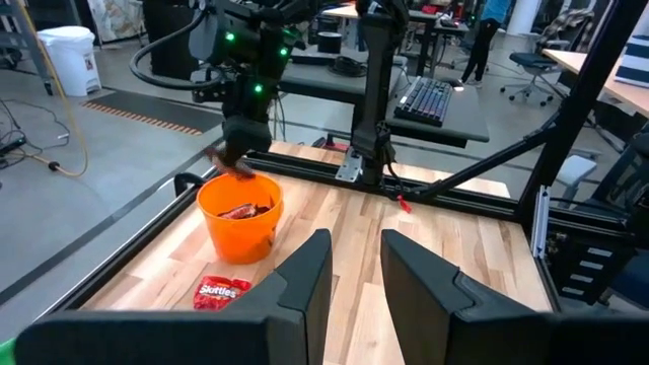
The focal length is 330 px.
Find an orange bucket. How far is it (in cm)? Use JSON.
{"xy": [241, 236], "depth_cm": 54.2}
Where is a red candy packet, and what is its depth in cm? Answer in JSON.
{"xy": [219, 290], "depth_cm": 52.1}
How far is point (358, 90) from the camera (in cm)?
107.8
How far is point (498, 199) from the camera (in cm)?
79.3
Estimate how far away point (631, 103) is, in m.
1.71
